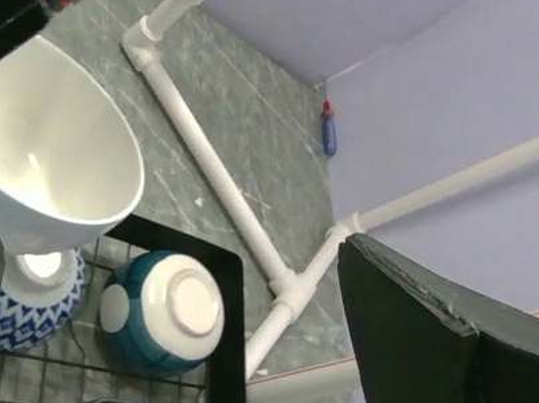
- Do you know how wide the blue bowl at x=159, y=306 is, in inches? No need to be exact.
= 4
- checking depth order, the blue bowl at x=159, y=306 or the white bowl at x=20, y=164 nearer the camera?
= white bowl
